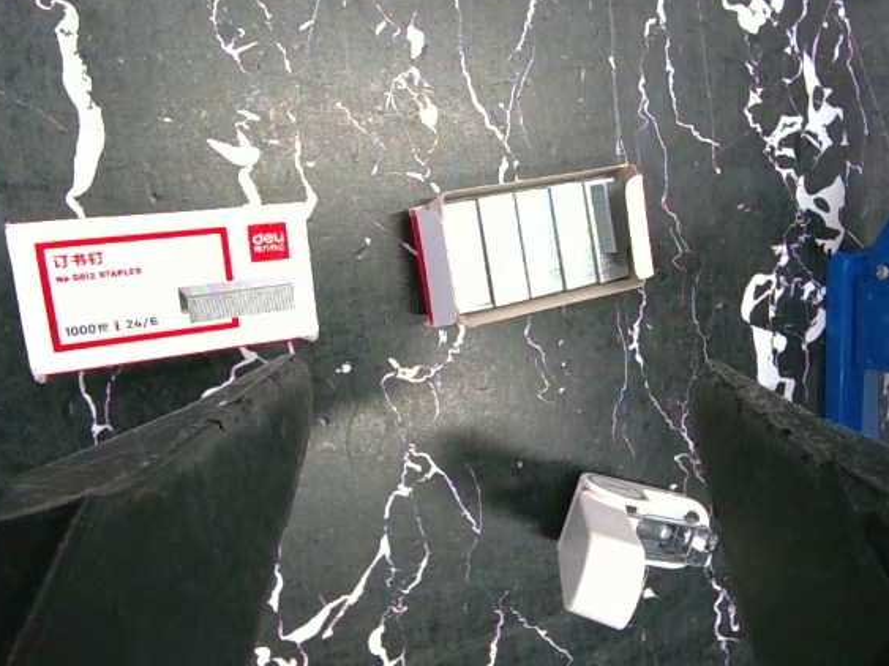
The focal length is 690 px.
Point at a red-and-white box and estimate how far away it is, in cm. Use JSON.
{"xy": [152, 286], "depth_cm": 17.1}
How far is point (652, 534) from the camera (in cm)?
24.5
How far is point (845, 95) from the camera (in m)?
0.280
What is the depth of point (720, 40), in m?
0.251
